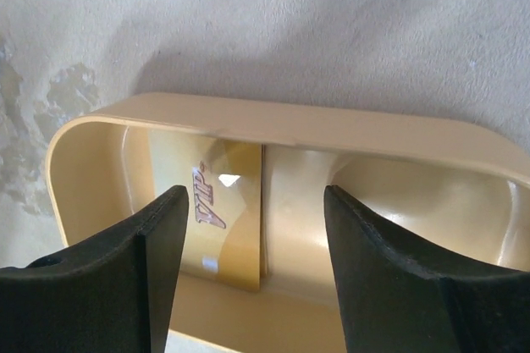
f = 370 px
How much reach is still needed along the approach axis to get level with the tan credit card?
Along the gripper's pointing direction, the tan credit card lies ahead of the fingertips by 1.8 cm.
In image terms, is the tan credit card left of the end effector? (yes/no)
yes
